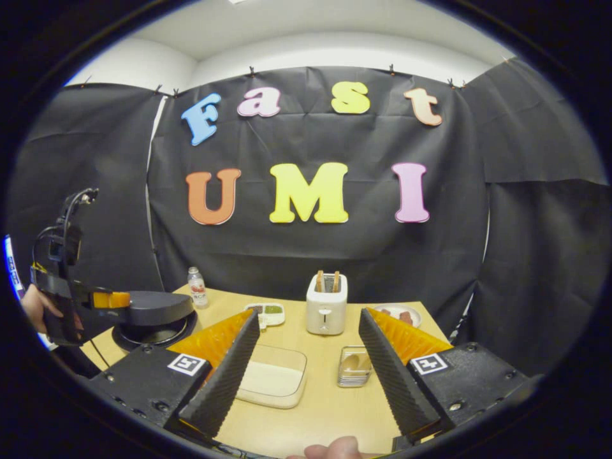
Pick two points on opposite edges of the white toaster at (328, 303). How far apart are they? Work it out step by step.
Actual span ≈ 11.9 cm
Edges: (306, 303), (346, 304)
Span in the image = √((346 − 306)² + (304 − 303)²) = 40 px
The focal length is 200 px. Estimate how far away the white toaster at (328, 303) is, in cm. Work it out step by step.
Depth = focal length × actual span / span in the image = 200 × 11.9 / 40 = 59.5 cm
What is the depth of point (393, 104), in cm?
81.1
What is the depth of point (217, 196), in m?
0.940
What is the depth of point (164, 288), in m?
1.010
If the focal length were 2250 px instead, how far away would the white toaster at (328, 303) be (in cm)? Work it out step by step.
Depth = focal length × actual span / span in the image = 2250 × 11.9 / 40 = 669.4 cm
